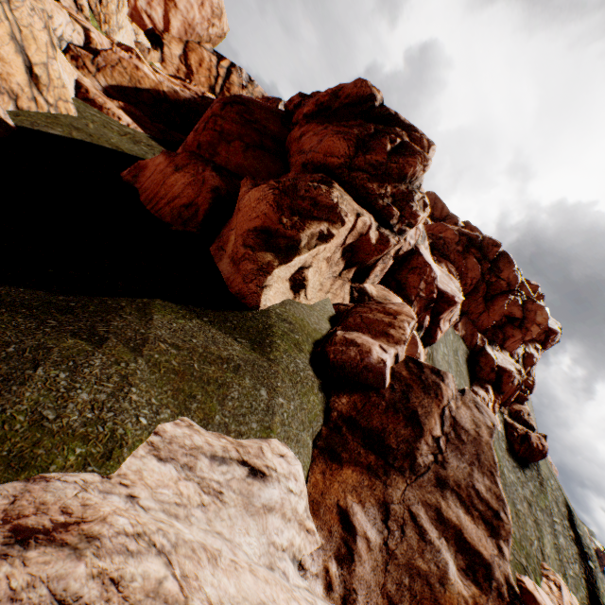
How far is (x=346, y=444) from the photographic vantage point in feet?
14.8

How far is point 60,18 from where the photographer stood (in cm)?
2359

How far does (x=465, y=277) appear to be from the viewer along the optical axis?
134 ft

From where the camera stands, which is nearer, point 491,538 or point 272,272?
point 491,538

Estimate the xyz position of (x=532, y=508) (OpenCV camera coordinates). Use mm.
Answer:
(29914, 26720, 39312)

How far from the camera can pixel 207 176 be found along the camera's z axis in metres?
10.3

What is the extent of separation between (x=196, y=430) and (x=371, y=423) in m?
2.80

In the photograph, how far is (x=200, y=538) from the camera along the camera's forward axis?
2.41 metres

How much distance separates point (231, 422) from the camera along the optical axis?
364cm

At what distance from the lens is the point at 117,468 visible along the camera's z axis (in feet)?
8.52

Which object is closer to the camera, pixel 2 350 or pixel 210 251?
pixel 2 350

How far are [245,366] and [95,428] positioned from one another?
6.25ft

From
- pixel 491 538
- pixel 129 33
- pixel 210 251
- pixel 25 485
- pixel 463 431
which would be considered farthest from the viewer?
pixel 129 33

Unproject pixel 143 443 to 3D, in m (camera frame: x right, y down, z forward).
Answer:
(-1.52, 1.35, 2.89)

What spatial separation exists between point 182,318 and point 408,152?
8.02 m

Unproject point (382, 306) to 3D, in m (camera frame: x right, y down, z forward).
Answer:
(2.22, 0.12, 8.41)

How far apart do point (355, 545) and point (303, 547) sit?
2.29 ft

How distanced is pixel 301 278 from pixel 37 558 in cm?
577

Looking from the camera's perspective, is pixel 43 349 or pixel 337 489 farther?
pixel 337 489

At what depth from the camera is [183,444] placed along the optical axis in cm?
307

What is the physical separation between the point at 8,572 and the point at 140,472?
3.38 feet

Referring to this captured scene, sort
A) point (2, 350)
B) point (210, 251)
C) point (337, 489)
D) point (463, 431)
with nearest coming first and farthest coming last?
point (2, 350) < point (337, 489) < point (463, 431) < point (210, 251)

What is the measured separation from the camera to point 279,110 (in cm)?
1389
